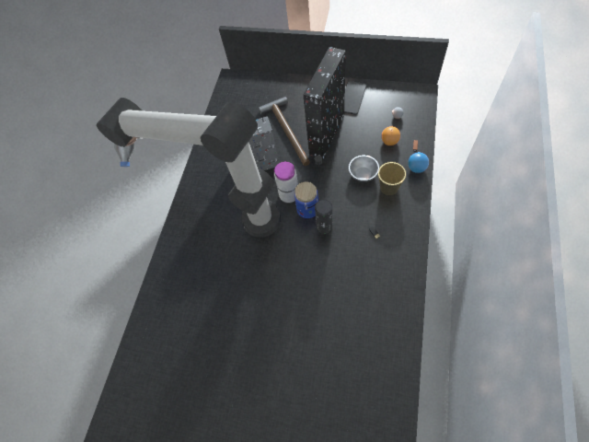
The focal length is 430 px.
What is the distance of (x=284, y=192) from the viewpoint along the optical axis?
4.504 ft

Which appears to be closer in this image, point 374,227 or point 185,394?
point 185,394

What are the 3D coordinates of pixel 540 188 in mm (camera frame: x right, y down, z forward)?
(613, -81, 1064)

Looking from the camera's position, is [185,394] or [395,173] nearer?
[185,394]

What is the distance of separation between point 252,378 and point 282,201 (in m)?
0.567

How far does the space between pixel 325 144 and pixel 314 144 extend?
41mm

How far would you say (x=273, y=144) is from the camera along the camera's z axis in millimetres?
1393

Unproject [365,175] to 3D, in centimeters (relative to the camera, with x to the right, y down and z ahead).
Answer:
(24.2, -15.4, 145.0)

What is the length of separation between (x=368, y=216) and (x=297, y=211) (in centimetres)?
23.0

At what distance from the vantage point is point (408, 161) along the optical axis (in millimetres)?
1465

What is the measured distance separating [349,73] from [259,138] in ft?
2.106

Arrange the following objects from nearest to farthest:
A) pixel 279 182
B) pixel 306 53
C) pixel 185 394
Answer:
pixel 185 394 < pixel 279 182 < pixel 306 53

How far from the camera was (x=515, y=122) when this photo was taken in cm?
133.0

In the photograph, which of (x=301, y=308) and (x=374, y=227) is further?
(x=374, y=227)

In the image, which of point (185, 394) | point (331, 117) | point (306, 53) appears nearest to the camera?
point (185, 394)

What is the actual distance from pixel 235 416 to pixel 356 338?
1.282 feet

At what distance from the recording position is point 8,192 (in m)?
2.402

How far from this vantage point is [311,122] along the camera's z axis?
135.1cm

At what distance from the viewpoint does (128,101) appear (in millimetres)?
1208

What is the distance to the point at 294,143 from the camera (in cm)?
151.5

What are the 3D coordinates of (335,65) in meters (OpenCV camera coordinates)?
(0.124, -0.469, 1.294)

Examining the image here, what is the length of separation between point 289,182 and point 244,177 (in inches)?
9.15

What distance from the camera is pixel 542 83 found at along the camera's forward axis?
3.856 ft
